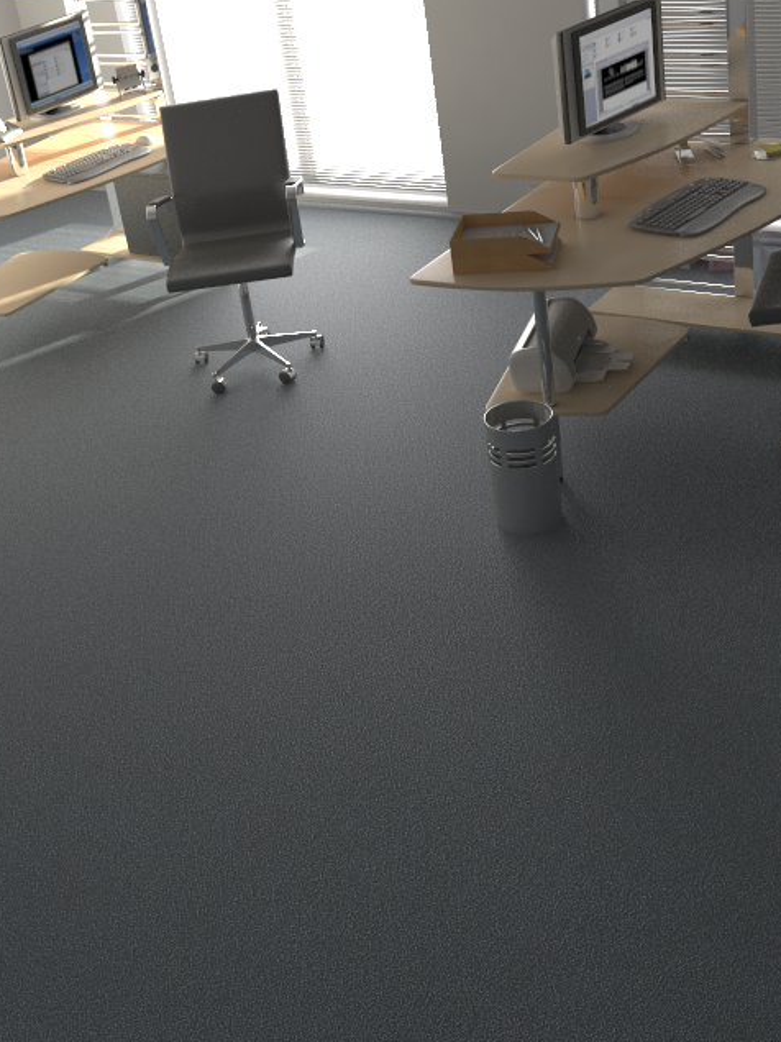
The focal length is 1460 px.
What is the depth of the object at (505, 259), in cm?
457.5
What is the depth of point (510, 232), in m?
4.552
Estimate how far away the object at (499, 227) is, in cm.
455.0
